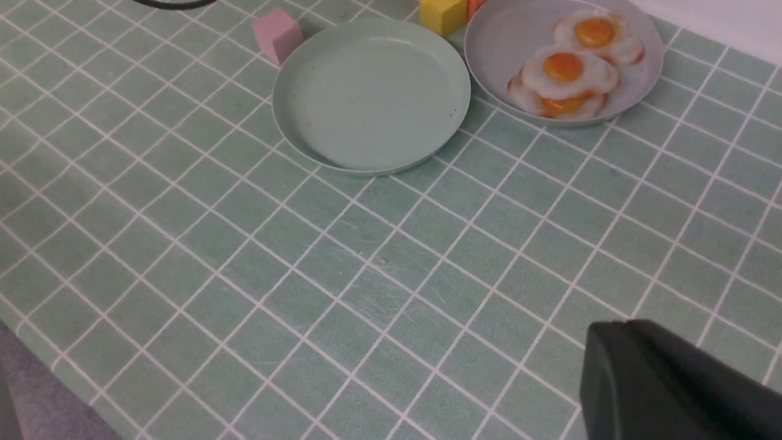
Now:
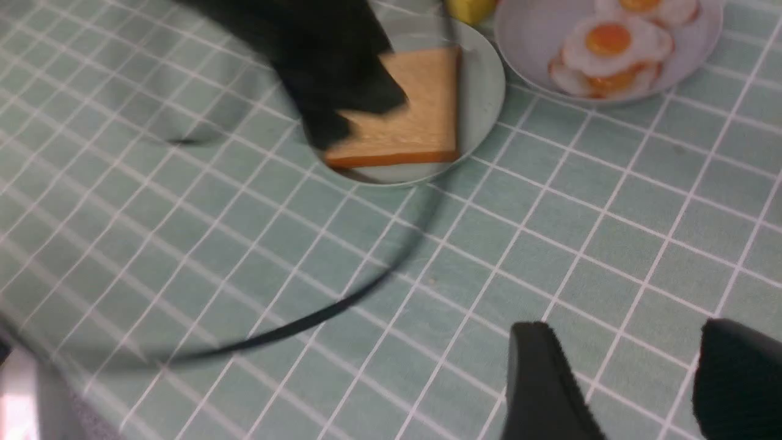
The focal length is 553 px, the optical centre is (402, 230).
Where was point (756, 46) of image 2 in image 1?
[689, 93]
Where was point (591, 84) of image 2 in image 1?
[544, 104]
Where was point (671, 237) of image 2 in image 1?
[599, 247]
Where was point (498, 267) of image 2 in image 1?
[445, 257]
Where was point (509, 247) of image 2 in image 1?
[457, 239]
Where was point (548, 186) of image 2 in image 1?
[498, 190]
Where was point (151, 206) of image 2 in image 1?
[109, 160]
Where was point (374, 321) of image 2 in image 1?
[324, 292]
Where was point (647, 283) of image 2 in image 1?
[575, 285]
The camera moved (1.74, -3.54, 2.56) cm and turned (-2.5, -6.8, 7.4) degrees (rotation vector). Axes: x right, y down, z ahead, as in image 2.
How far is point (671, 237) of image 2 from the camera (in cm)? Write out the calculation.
In image 1: (599, 247)
Lens distortion: small
With the camera's turn undone = (599, 247) rotated by (2.5, 6.8, -7.4) degrees = (676, 192)
Disparity in y = 192 - 237 = -45 px
Pixels from centre = 192 - 230 = -38 px
Depth = (focal length * move down - pixels from centre * move ahead) / disparity = (553 * (-3.54) - (-38) * 2.56) / (-45) = (-1957.62 - (-97.28)) / (-45) = -1860.34 / (-45) = 41.3 cm
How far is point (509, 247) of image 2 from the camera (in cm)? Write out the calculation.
In image 1: (457, 239)
Lens distortion: small
With the camera's turn undone = (457, 239) rotated by (2.5, 6.8, -7.4) degrees = (523, 203)
Disparity in y = 203 - 247 = -44 px
Pixels from centre = 203 - 230 = -27 px
Depth = (focal length * move down - pixels from centre * move ahead) / disparity = (553 * (-3.54) - (-27) * 2.56) / (-44) = (-1957.62 - (-69.12)) / (-44) = -1888.5 / (-44) = 42.9 cm
